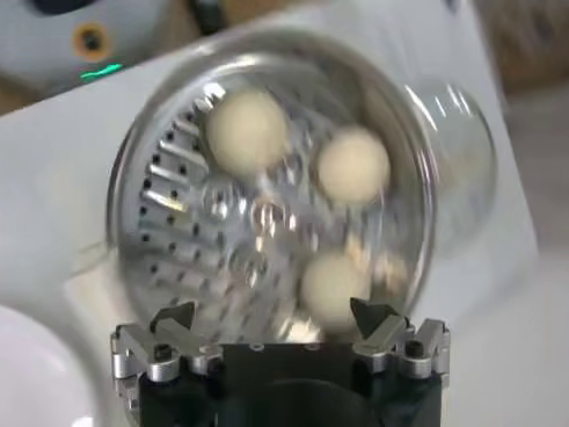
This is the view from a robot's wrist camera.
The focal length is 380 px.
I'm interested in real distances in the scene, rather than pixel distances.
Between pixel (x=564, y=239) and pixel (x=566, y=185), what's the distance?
about 11.3 inches
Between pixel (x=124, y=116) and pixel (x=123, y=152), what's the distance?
about 6.9 inches
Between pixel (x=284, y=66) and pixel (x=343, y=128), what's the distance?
about 3.5 inches
